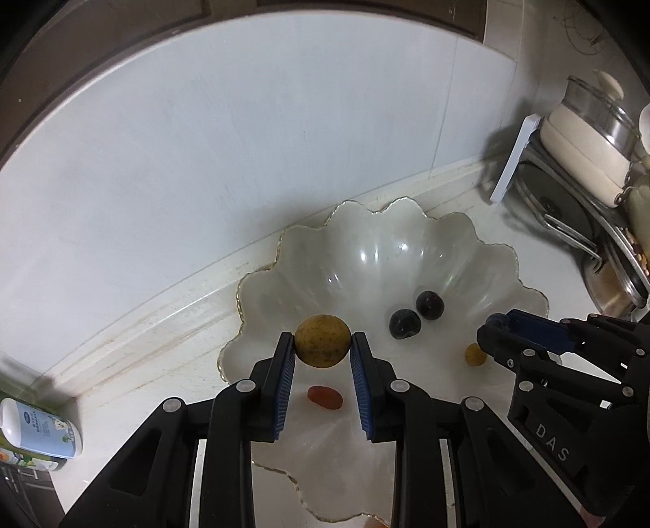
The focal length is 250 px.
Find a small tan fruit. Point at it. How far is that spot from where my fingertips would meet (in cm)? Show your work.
Where the fingertips would meet: at (322, 340), depth ≈ 13.1 cm
Small tan fruit: at (321, 340), depth ≈ 10.8 cm
Ahead = object depth - fingertip depth = 10.8 - 13.1 = -2.3 cm
Right of the fingertips ≈ 0.0 cm
Down from the fingertips ≈ -0.6 cm
Distance = √(ahead² + right² + down²) = √((-2.3)² + 0.0² + (-0.6)²) = 2.4 cm
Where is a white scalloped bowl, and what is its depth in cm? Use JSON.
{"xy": [364, 266], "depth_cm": 25.1}
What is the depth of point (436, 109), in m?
0.207
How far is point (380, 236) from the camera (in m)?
0.245
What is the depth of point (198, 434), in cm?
5.9
